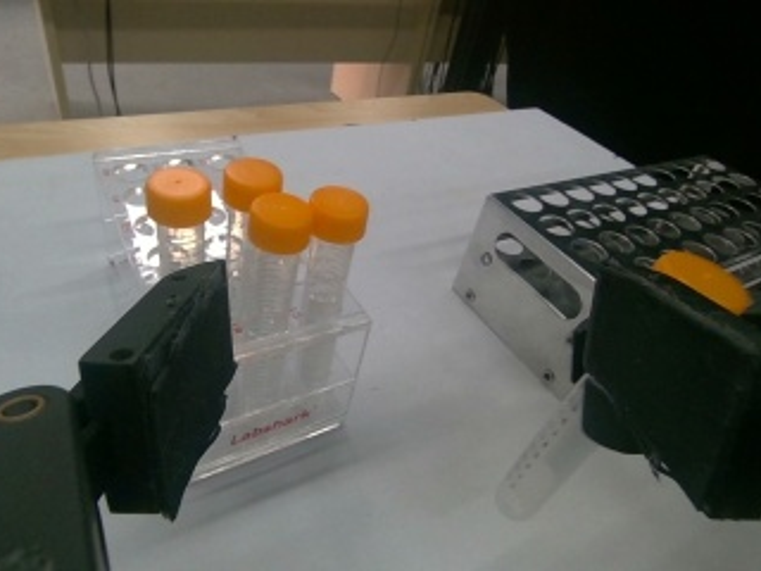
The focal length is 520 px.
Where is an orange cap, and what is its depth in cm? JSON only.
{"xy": [179, 205], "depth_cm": 16.2}
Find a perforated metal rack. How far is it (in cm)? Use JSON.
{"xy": [569, 227], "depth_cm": 28.6}
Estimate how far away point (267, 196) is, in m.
0.169
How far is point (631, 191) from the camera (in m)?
0.334
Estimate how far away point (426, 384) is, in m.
0.277
